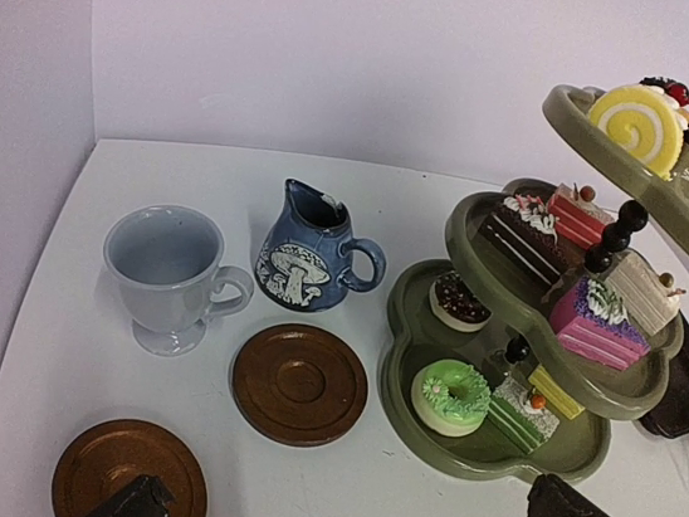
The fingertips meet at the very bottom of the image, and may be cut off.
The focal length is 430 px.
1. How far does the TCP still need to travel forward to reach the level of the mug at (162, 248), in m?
~0.237 m.
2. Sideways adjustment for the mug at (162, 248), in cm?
Left: 14.8 cm.
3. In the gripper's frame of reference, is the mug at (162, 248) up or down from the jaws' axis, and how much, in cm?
Down: 2.2 cm.
